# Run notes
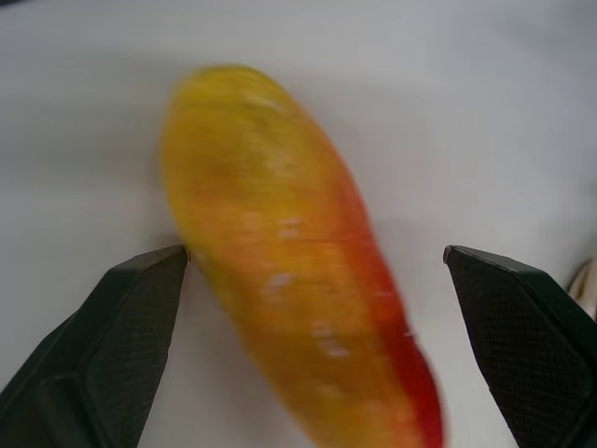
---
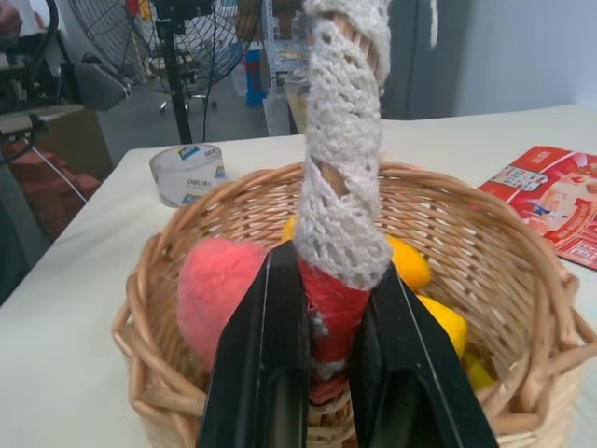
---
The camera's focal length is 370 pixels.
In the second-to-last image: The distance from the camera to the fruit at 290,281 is 0.081 m.
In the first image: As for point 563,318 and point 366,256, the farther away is point 366,256.
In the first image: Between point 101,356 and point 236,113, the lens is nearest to point 101,356.
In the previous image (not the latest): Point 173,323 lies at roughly 0.088 m from the camera.
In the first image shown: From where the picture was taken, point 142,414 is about 0.070 m away.
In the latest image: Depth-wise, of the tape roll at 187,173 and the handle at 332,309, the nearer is the handle.
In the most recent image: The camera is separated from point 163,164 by 0.440 m.
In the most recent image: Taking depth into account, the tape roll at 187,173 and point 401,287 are 0.380 m apart.
